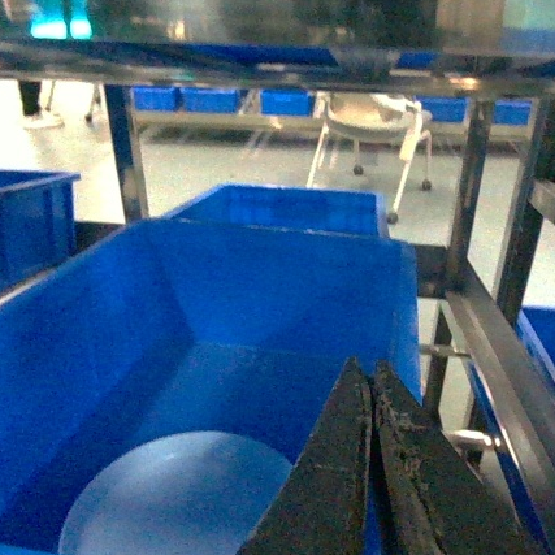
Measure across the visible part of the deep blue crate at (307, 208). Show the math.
Physical size ≈ 33.1 cm
Endpoints: (191, 200), (385, 215)
Size in pixels = √((385 − 191)² + (215 − 200)²) = 195 px
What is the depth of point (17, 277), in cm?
94.2
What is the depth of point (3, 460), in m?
0.409
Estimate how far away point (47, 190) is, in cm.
101.0
